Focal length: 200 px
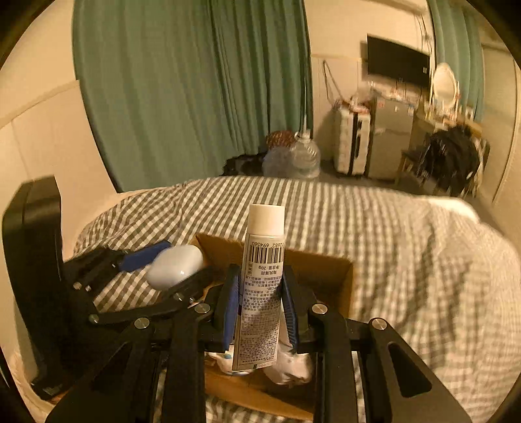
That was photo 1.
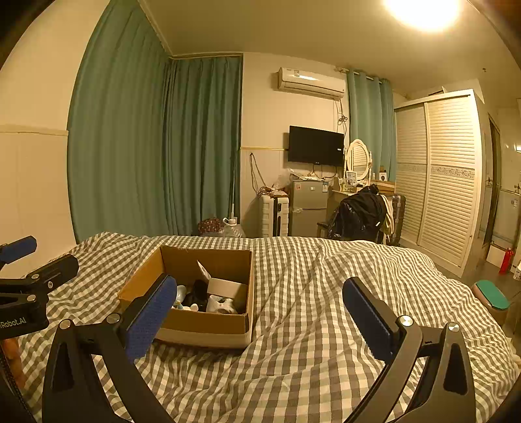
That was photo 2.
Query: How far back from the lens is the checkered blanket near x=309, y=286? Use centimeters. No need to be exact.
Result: roughly 39 centimetres
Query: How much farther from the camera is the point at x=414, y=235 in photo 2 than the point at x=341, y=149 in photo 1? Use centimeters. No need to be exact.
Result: 54 centimetres
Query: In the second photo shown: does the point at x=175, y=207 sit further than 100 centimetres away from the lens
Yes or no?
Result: yes
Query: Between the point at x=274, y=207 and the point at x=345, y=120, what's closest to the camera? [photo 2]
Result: the point at x=274, y=207
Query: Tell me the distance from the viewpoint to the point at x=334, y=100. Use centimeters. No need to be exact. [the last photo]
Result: roughly 224 centimetres
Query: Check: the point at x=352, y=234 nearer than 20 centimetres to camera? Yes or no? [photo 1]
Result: no
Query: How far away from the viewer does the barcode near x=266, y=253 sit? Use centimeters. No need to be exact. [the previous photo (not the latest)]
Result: roughly 11 centimetres
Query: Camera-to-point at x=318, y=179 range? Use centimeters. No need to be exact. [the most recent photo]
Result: roughly 210 centimetres
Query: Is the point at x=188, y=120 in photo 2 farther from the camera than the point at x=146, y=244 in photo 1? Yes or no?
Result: yes
